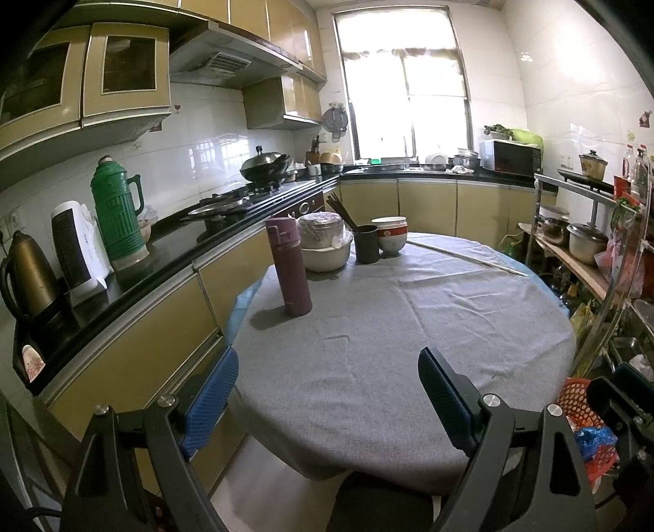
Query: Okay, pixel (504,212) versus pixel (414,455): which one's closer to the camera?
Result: Pixel (414,455)
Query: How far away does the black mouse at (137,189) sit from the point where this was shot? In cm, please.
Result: The camera can't see the black mouse from here.
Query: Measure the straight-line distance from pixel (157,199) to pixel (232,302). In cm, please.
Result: 71.0 centimeters
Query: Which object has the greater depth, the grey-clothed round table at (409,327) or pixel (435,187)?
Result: Pixel (435,187)
